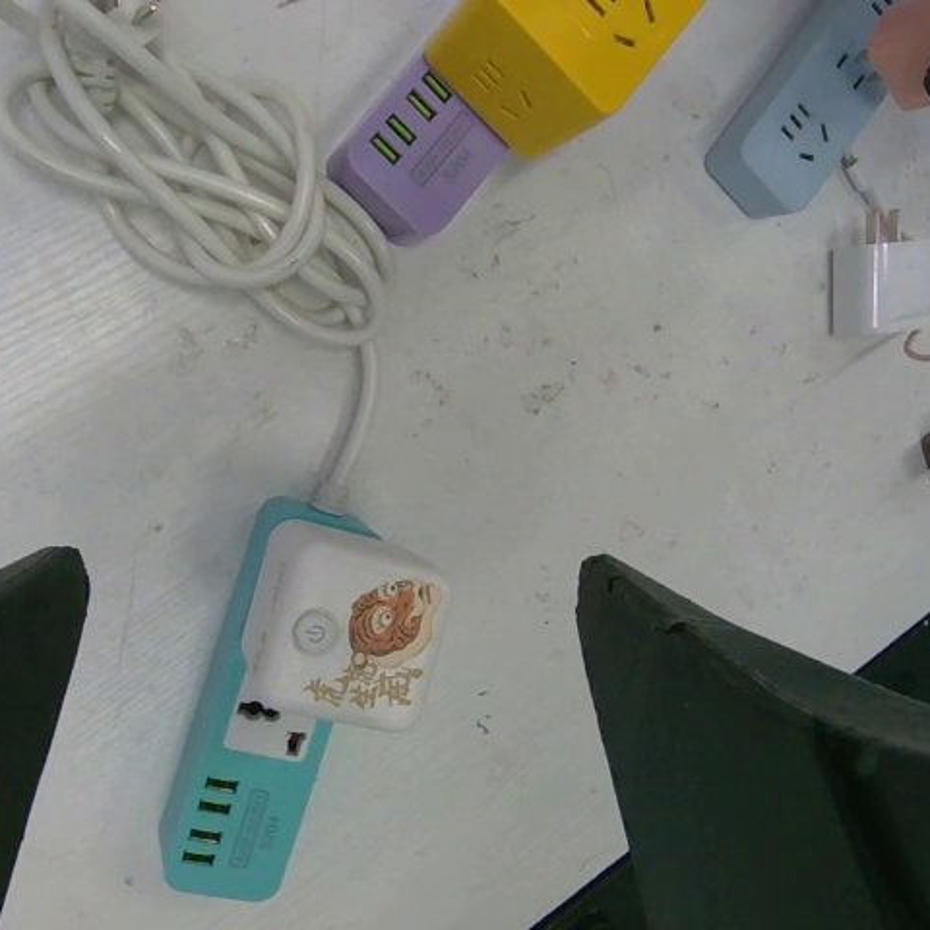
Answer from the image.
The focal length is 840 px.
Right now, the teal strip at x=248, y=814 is 8.7 inches from the gripper tips.
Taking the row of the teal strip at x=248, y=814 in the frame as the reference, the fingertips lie above it.
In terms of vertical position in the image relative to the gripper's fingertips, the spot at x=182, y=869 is further down.
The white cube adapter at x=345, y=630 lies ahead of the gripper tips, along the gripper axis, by 2.0 inches.
